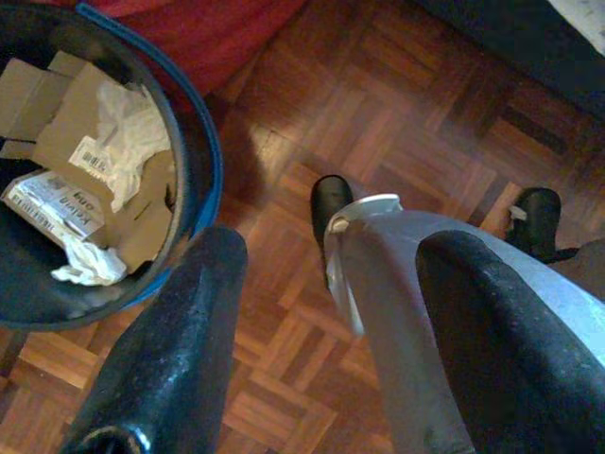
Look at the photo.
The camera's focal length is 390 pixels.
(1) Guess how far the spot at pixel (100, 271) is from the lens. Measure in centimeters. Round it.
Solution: 44 cm
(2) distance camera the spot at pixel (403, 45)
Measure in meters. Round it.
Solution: 0.58 m
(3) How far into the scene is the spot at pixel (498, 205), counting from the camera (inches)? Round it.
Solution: 25 in
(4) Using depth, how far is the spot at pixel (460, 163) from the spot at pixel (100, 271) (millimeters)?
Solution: 543 mm
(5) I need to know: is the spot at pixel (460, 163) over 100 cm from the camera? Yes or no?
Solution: No
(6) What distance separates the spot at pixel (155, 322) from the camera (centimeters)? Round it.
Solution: 6 cm
